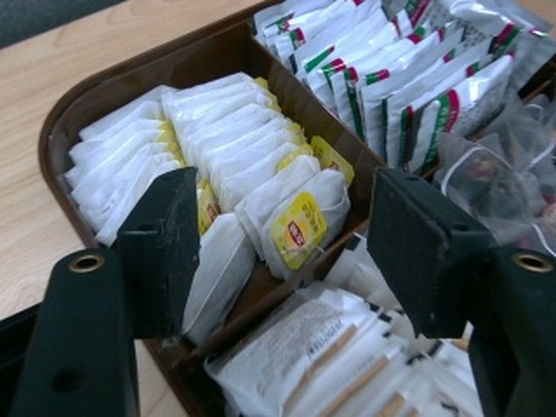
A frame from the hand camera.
Would you say the point at x=539, y=68 sits under 30 centimeters away from the camera? Reply YES or NO.
=> YES.
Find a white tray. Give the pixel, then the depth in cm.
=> This photo doesn't show any white tray.
Which is the closer of the two, the point at x=207, y=291 or the point at x=35, y=129?
=> The point at x=207, y=291.
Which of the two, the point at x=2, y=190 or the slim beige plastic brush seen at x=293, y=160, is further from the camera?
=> I'd need a view that shows the slim beige plastic brush, and this one doesn't.
